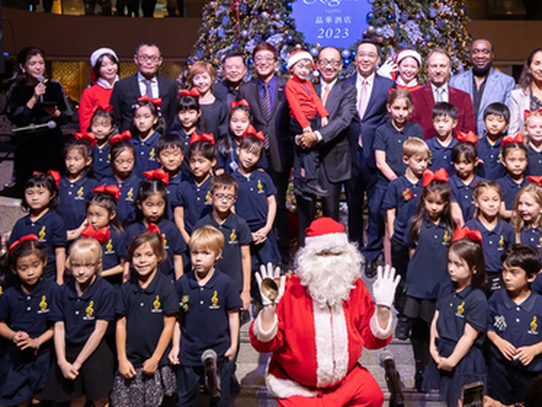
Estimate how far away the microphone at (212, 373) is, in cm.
259.9
